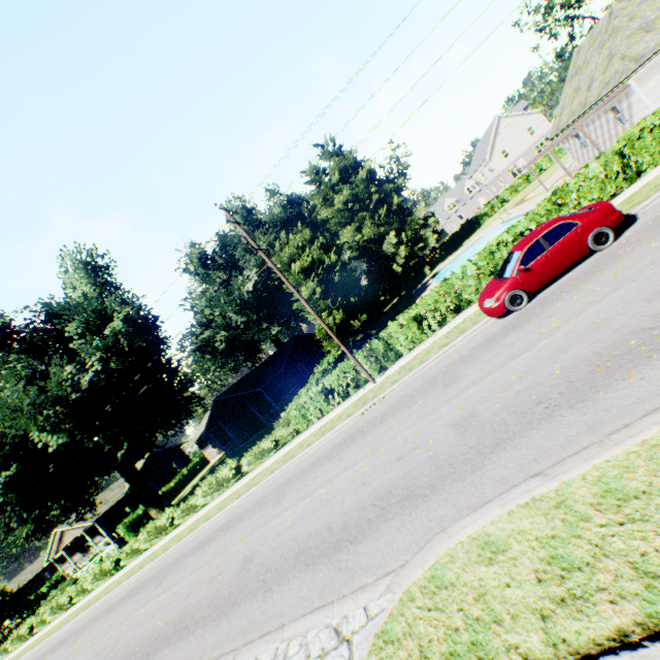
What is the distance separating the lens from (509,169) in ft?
205

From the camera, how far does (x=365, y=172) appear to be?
45.6 meters

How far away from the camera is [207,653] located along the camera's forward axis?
760 centimetres

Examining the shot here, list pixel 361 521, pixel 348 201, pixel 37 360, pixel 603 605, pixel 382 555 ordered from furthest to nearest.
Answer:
pixel 348 201 → pixel 37 360 → pixel 361 521 → pixel 382 555 → pixel 603 605

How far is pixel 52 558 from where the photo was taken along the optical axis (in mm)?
40062

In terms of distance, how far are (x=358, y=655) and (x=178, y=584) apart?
11837 mm

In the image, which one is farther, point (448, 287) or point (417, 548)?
point (448, 287)

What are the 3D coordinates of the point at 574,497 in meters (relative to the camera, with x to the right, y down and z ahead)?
(3.21, 2.19, 4.32)

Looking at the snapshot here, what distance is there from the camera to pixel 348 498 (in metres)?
8.92

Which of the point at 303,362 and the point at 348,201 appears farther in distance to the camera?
the point at 348,201

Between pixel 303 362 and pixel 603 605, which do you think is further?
pixel 303 362

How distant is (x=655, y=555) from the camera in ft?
10.7

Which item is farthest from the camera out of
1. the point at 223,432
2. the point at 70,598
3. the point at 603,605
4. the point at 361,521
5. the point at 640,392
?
the point at 223,432

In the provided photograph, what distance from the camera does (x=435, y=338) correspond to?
15.6 meters

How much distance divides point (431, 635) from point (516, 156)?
7069 cm

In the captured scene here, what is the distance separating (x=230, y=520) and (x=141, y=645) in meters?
5.14

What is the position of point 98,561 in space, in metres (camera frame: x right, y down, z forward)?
(-27.01, 27.01, 38.50)

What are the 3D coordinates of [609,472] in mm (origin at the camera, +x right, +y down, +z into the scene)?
(3612, 1843, 4258)

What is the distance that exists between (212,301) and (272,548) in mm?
44162

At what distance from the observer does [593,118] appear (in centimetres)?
2438

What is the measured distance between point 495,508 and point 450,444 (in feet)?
8.29

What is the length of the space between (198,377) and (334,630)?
246 ft

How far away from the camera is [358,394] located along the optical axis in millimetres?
17469
